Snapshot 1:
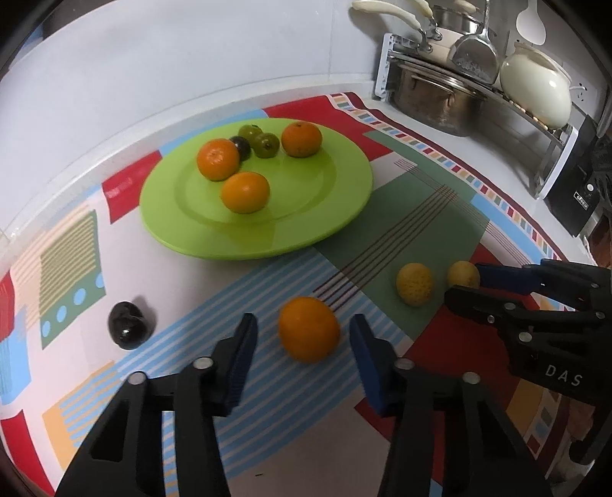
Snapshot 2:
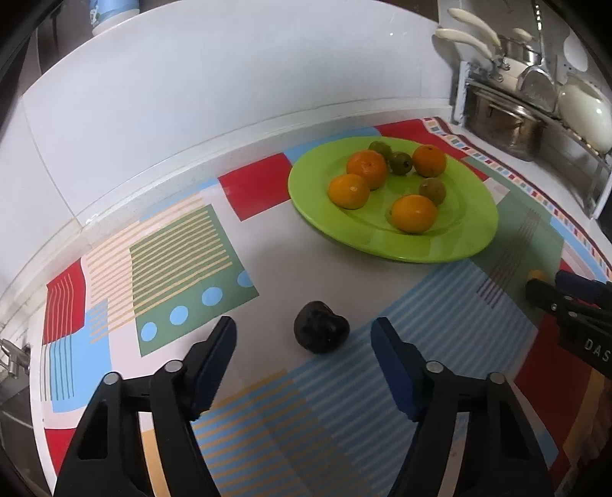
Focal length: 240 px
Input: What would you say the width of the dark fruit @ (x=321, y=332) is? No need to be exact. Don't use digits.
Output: Twenty-nine millimetres
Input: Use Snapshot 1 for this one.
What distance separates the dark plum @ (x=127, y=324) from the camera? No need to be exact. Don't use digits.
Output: One hundred five millimetres
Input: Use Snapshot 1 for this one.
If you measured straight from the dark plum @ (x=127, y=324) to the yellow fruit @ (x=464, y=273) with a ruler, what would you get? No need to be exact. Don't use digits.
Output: Two hundred thirteen millimetres
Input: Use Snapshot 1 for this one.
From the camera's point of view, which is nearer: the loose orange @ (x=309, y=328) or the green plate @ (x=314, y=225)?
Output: The loose orange
